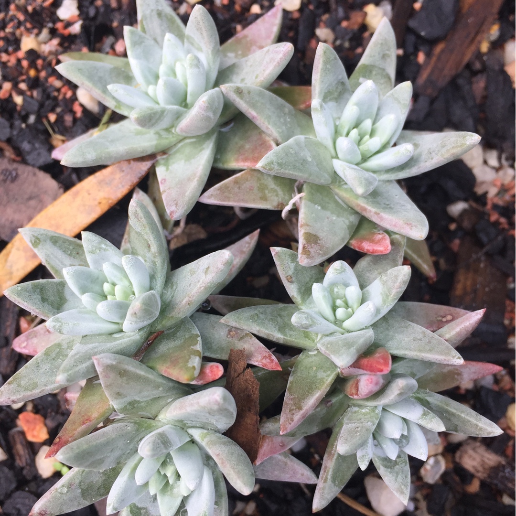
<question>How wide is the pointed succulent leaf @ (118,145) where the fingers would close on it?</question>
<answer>~1.3 centimetres</answer>
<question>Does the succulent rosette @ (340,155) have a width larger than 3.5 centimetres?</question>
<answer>Yes</answer>
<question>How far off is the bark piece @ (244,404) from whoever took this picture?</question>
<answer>~23.4 centimetres</answer>
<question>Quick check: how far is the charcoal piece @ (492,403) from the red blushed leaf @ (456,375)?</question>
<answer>~6.5 centimetres</answer>
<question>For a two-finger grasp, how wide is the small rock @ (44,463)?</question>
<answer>~0.8 centimetres</answer>
